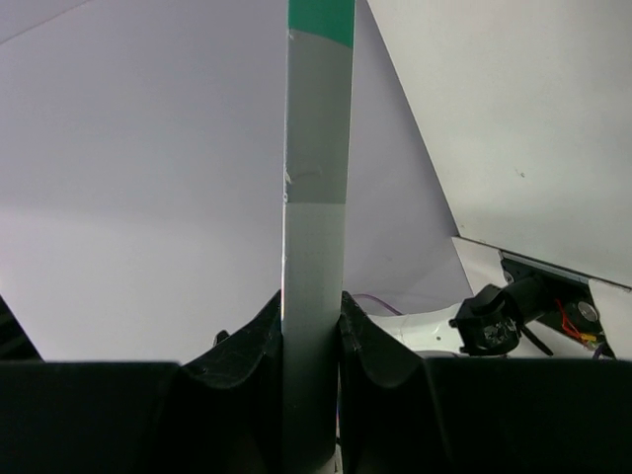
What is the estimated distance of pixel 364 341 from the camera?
0.287 ft

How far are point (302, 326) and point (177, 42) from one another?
0.803m

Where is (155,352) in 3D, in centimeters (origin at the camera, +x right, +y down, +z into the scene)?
(-33.7, 25.0, 83.1)

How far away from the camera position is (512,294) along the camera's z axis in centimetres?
57.2

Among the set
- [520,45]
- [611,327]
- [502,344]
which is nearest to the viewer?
[520,45]

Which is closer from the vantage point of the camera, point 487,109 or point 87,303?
point 487,109

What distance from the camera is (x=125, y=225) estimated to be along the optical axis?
0.786 meters

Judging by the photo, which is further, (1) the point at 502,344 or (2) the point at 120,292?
(2) the point at 120,292

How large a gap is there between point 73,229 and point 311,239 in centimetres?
83.1

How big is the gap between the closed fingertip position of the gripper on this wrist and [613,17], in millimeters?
361

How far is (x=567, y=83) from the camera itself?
389mm

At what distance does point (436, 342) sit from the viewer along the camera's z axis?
23.49 inches

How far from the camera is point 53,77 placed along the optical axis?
73.4 centimetres

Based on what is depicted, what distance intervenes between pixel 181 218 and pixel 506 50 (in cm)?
63.0

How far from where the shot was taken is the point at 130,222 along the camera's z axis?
0.786 meters

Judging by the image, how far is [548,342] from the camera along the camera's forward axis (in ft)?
2.152

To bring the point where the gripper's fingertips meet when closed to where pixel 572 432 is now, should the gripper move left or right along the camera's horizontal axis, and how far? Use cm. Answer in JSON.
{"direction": "right", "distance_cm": 2.0}

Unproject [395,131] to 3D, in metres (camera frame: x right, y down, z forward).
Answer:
(0.175, -0.219, 0.820)

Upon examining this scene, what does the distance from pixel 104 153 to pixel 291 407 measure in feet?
2.629

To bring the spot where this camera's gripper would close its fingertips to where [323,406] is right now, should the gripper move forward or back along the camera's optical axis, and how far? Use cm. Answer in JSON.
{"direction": "back", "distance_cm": 4.5}

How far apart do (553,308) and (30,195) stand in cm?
95.4

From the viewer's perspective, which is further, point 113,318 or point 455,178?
point 113,318

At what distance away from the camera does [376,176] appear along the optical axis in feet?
2.723

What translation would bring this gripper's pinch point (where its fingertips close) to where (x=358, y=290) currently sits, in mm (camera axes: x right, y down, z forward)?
(103, 102, 714)

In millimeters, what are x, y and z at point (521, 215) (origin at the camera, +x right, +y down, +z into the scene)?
(310, -29, 573)

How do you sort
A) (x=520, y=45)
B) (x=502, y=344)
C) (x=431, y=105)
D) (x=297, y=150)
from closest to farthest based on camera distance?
(x=297, y=150) → (x=520, y=45) → (x=502, y=344) → (x=431, y=105)

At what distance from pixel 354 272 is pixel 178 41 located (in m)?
0.586
